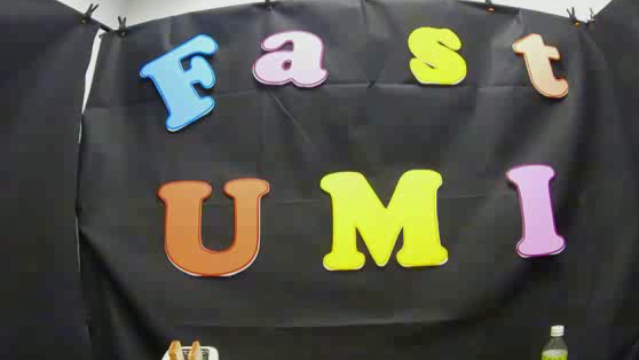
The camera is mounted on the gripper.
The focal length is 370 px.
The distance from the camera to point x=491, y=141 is 0.955 metres.
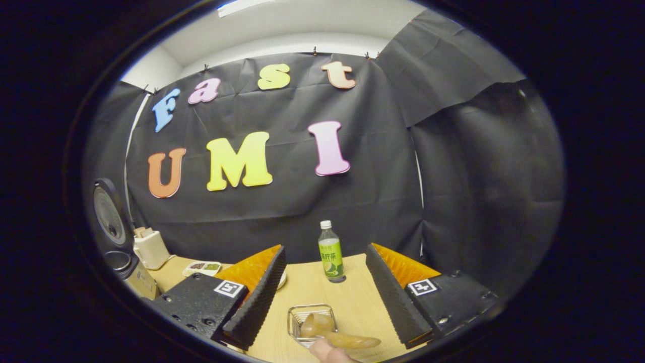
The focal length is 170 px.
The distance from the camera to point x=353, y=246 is 0.708 metres.
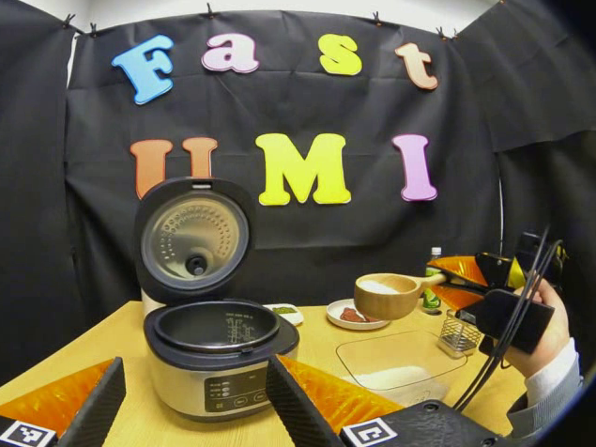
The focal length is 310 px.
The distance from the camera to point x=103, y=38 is 0.855 metres.
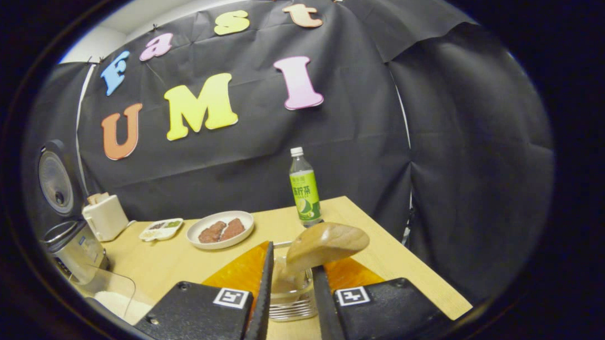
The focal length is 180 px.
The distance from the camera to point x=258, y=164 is 0.703 metres.
